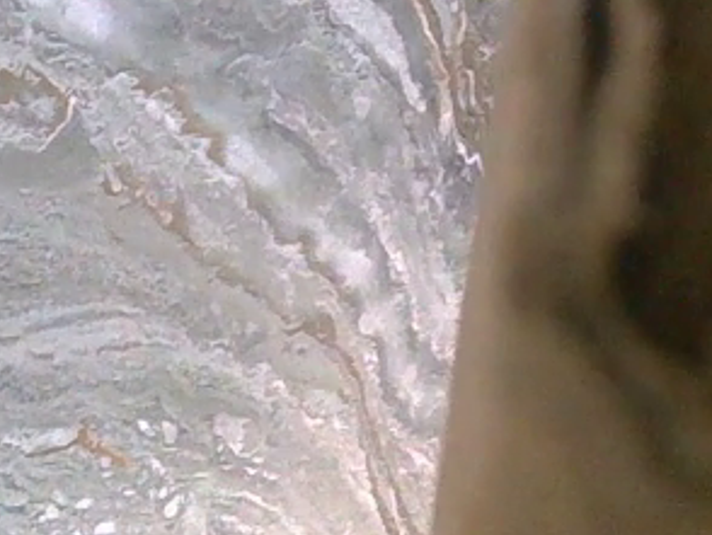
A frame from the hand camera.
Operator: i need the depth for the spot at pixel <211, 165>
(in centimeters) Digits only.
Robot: 21.5
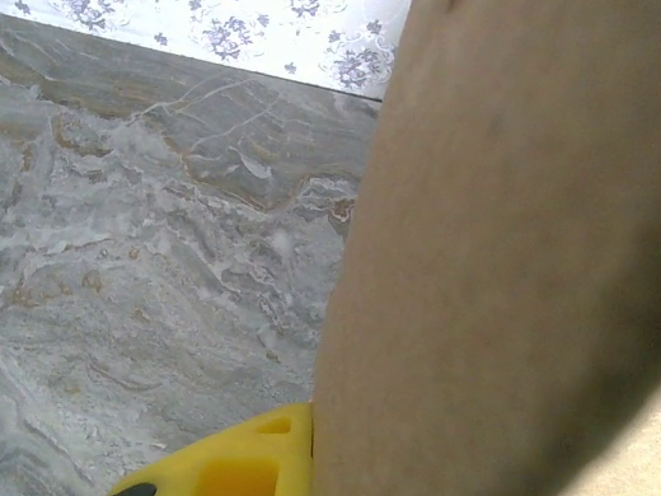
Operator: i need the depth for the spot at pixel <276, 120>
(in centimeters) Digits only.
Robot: 44.1
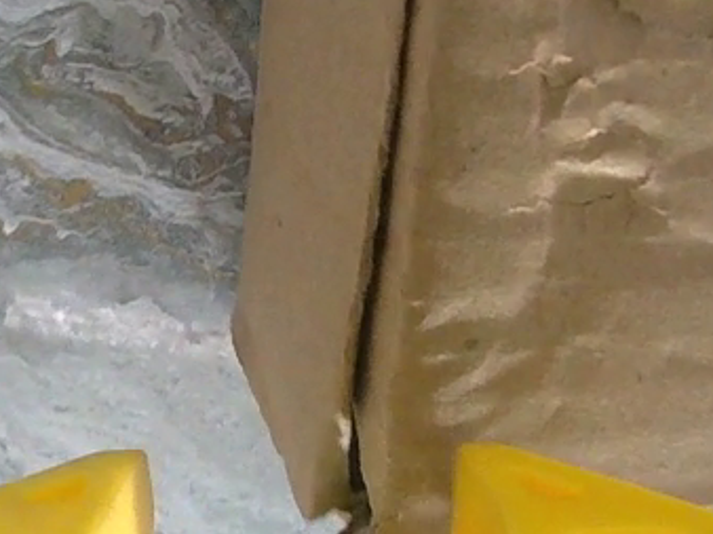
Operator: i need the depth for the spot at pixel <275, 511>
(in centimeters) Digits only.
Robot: 18.6
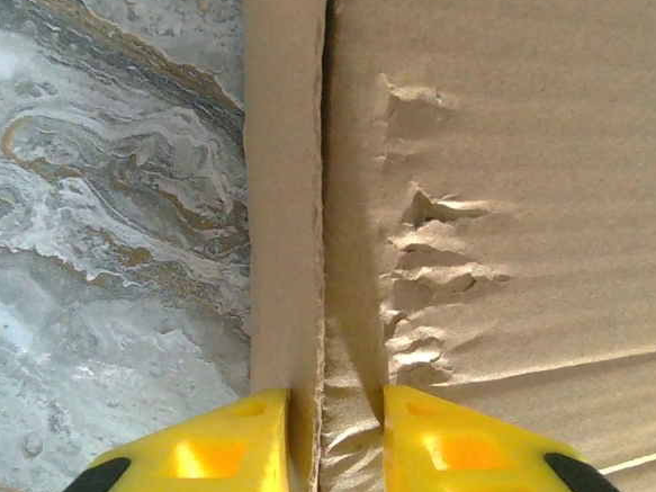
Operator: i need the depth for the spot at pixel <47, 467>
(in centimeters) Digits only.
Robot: 12.5
